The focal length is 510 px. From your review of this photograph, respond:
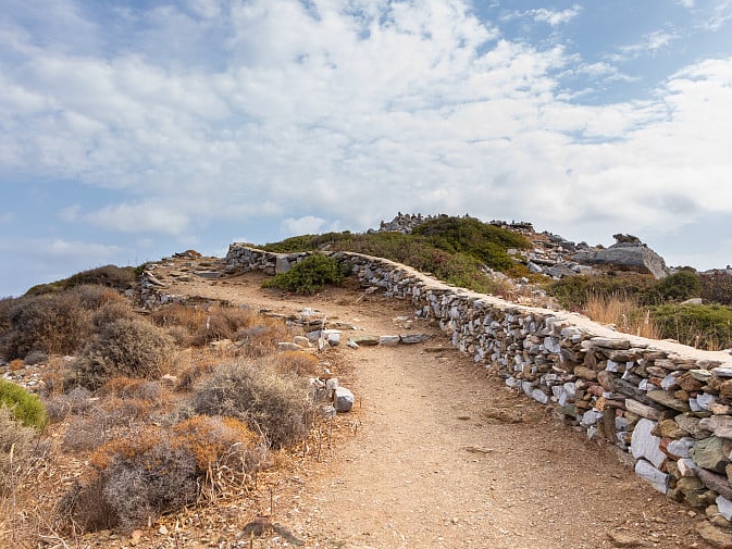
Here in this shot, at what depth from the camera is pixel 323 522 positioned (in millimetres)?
4324

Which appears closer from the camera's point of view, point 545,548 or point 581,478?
point 545,548

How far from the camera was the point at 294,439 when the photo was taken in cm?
601

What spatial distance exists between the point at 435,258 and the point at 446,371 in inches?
307

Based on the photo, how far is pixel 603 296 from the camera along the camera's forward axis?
13.4 metres

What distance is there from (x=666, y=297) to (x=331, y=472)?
1269cm

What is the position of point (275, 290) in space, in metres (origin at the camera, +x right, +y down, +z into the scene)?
(-3.14, 0.57, 17.58)

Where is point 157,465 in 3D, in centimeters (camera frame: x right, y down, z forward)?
(-196, 180, 469)

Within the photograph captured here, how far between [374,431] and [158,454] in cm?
278

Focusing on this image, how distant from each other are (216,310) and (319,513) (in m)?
10.1

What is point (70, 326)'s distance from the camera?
1279 cm

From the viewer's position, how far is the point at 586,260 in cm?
2462

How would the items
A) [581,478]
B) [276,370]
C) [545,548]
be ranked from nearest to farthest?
1. [545,548]
2. [581,478]
3. [276,370]

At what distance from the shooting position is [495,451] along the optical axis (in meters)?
6.05

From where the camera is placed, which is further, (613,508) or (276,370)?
(276,370)

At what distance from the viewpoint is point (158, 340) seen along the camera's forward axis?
10091 millimetres

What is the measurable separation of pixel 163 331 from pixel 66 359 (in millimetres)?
2184

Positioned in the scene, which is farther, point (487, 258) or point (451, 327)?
point (487, 258)

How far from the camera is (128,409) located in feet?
23.3

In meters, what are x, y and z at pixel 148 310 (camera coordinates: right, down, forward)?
(-7.54, 1.25, 17.34)

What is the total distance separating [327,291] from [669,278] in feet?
33.2

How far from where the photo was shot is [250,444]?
531cm

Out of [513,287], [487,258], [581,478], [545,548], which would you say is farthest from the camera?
[487,258]
